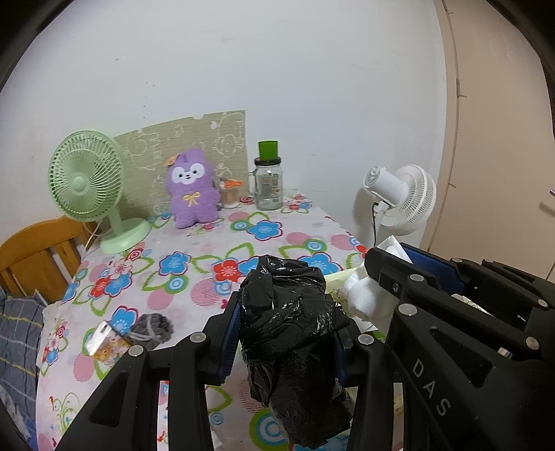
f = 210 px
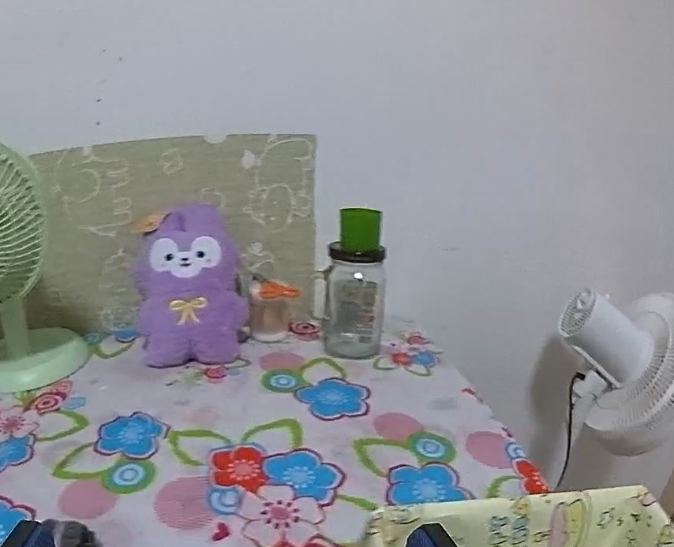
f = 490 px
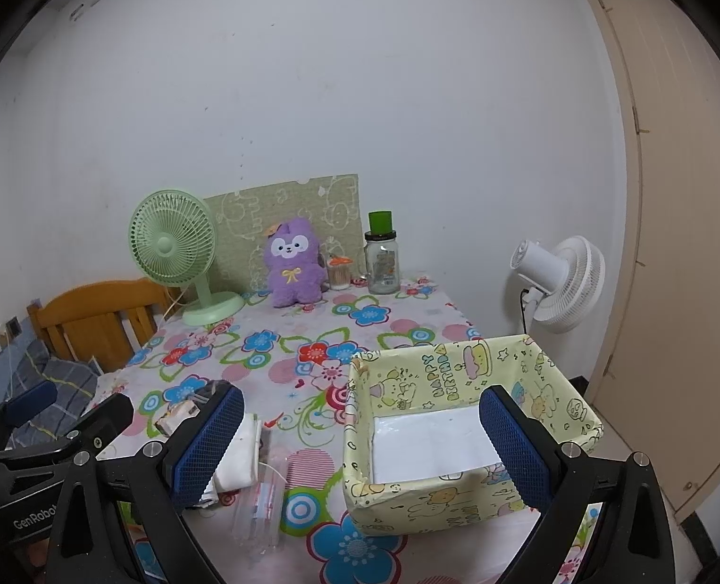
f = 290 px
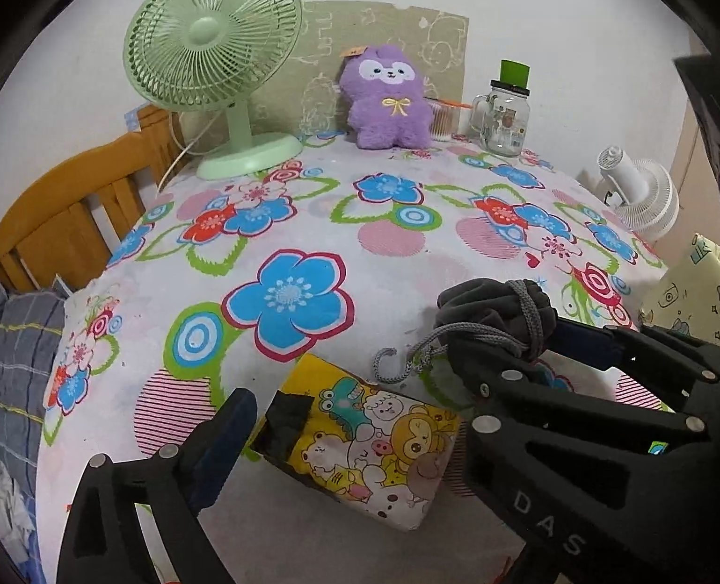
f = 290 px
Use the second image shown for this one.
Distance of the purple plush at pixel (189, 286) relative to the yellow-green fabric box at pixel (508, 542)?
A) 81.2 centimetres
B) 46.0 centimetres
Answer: B
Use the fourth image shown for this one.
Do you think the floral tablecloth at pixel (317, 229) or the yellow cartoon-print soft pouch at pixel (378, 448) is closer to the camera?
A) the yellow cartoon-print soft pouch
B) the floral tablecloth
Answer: A
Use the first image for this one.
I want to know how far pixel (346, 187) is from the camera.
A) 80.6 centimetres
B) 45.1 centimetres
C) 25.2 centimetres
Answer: A
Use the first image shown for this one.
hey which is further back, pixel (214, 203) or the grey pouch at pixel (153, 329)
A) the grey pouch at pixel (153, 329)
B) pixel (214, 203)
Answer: B
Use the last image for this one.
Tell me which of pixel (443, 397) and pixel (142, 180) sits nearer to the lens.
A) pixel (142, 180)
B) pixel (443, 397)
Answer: B
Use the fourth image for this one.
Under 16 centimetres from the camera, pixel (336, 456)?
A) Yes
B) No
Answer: A
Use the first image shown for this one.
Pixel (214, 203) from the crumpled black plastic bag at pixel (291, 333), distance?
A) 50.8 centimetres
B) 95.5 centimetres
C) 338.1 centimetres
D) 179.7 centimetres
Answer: A
